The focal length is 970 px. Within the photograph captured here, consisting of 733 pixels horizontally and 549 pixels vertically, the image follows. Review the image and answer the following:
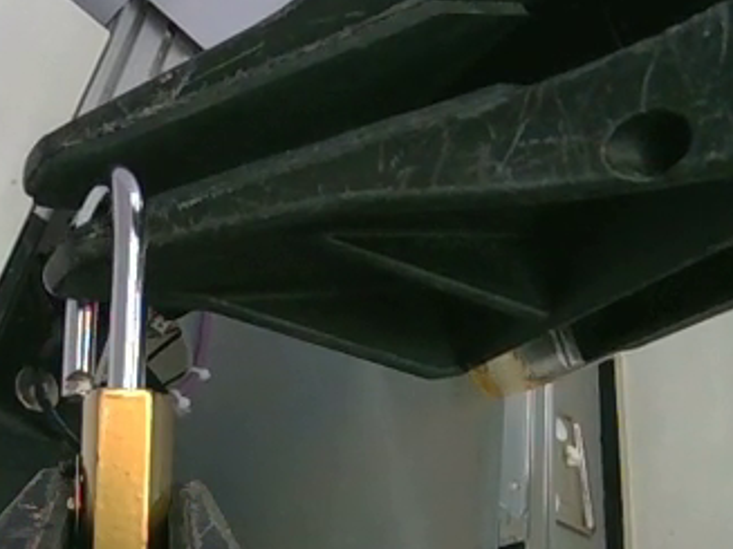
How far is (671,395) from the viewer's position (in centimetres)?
294.9

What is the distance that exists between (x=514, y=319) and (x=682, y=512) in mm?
2715

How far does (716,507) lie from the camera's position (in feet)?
8.652

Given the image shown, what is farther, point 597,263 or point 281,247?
point 597,263

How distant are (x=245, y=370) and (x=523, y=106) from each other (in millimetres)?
615

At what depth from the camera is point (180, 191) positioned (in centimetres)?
13.2

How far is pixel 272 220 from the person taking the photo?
0.433 feet

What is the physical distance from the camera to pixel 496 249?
0.541ft

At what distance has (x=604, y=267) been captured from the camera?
15.9 cm

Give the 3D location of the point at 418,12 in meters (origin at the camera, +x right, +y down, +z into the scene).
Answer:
(0.006, -0.035, 0.138)

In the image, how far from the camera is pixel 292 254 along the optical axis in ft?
0.467

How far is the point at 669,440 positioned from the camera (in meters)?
2.864

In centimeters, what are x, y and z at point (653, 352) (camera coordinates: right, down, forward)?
(81.7, 24.0, 306.8)

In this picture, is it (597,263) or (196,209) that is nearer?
(196,209)

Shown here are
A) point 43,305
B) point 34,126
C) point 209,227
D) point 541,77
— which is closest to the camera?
point 209,227

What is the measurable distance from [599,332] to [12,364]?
0.457 m

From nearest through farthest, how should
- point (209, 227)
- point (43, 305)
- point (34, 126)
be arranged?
point (209, 227)
point (43, 305)
point (34, 126)

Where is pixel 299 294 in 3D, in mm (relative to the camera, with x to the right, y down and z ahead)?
(-11, 3, 157)

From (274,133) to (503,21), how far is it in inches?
1.33

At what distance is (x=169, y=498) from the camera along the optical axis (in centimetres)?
12.4

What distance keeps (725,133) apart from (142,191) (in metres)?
0.076

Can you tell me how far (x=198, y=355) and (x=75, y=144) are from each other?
1.864ft

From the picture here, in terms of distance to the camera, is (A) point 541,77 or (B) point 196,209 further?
(A) point 541,77
